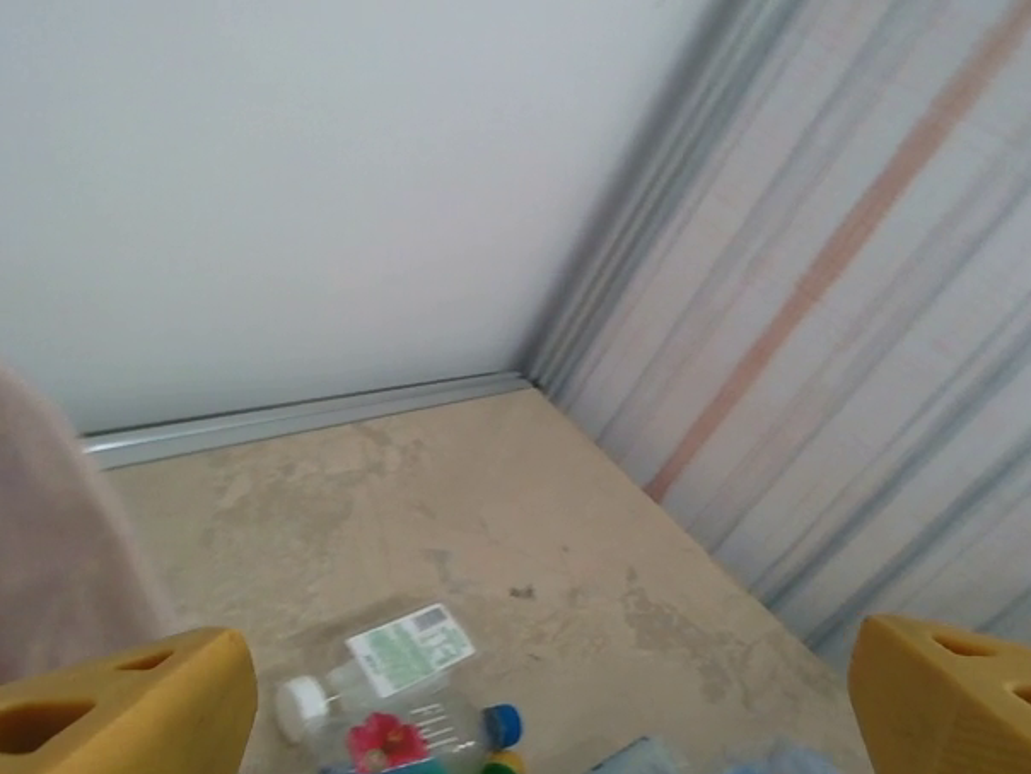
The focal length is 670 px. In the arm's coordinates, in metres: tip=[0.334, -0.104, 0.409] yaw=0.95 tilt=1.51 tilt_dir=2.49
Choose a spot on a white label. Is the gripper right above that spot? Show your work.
White label: at (400, 653)
Spot straight below the gripper: below the image
Offset right in the image ~ 0.049 m
Offset up in the image ~ 0.276 m
Image right, in the arm's axes = (cos(yaw), sin(yaw)) = (cos(0.95), sin(0.95)) = (0.582, 0.813)
Image up, in the arm's axes = (-sin(yaw), cos(yaw)) = (-0.813, 0.582)
Move = offset right * image right + offset up * image up = 0.049 * (0.582, 0.813) + 0.276 * (-0.813, 0.582) = (-0.196, 0.200) m
Target = tip + move = (0.334, -0.104) + (-0.196, 0.200) = (0.138, 0.096) m
Distance to move = sqrt((-0.196)**2 + 0.200**2) = 0.280 m
Lined up (within 0.02 m)? 0.280 >= 0.02, so no
